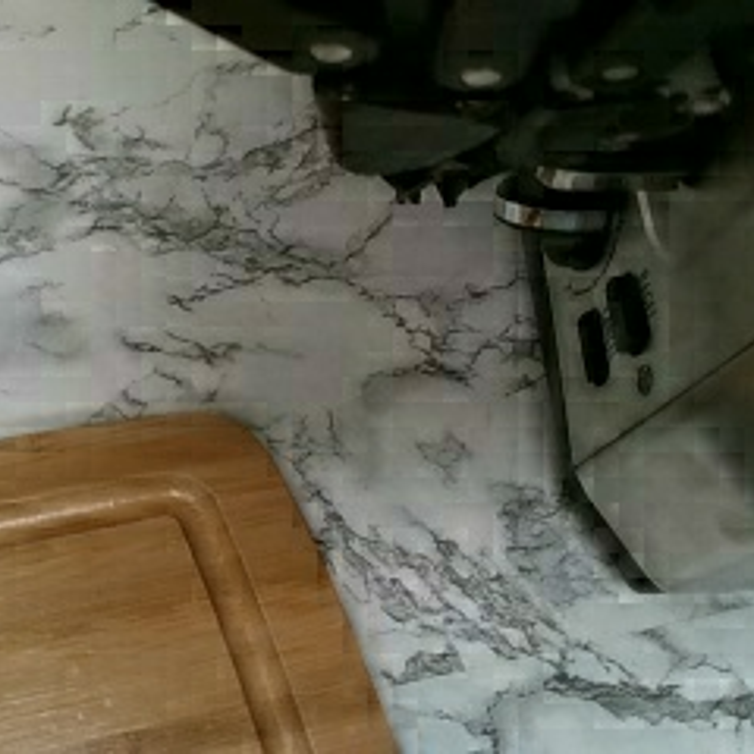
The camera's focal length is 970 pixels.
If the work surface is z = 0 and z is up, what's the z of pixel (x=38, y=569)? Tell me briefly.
Pixel (x=38, y=569) is 1.9 centimeters above the work surface.
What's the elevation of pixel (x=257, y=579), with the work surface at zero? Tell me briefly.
Measured up from the work surface, pixel (x=257, y=579) is at 1.8 centimeters.
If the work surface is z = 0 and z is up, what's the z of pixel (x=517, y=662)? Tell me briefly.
Pixel (x=517, y=662) is 0.0 centimeters above the work surface.
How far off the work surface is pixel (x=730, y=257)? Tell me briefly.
Measured up from the work surface, pixel (x=730, y=257) is at 9.6 centimeters.
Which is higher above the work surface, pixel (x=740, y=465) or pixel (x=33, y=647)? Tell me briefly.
The one that's higher is pixel (x=740, y=465).
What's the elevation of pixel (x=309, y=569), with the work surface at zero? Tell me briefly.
Relative to the work surface, the height of pixel (x=309, y=569) is 1.8 centimeters.
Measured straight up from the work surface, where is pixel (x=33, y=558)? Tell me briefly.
Relative to the work surface, the height of pixel (x=33, y=558) is 1.9 centimeters.
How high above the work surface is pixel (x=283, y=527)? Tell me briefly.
Pixel (x=283, y=527) is 1.8 centimeters above the work surface.
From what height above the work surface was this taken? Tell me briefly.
The camera is 22.6 centimeters above the work surface.
